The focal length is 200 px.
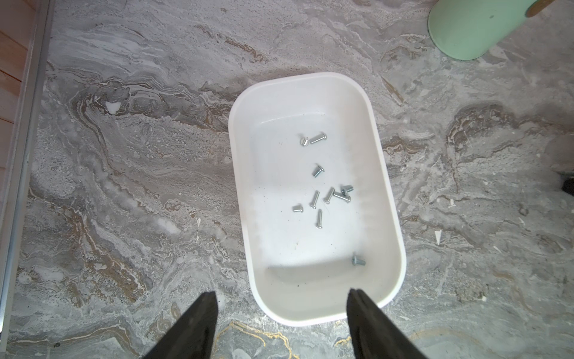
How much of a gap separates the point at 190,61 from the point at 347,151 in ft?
0.84

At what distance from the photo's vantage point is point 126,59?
29.1 cm

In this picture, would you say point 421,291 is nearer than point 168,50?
Yes

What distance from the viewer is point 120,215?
26.3cm

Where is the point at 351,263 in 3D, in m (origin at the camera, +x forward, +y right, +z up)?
(0.261, 0.090, -0.097)

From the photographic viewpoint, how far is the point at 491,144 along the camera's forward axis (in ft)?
0.95

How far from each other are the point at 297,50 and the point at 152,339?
1.346ft

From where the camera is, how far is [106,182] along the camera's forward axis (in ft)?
0.88

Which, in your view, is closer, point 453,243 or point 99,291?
point 99,291

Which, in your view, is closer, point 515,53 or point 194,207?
point 194,207

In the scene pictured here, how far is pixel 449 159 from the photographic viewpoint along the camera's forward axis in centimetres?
28.5

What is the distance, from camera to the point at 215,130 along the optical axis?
281 mm

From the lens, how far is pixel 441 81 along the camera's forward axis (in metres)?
0.30

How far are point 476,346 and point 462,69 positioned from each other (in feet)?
1.18

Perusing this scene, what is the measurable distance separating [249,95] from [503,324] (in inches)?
16.44

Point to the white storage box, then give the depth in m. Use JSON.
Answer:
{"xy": [310, 316], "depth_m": 0.200}

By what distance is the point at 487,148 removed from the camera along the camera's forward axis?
0.29 meters

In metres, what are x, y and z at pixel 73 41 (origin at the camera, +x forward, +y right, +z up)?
(0.293, -0.304, 0.195)
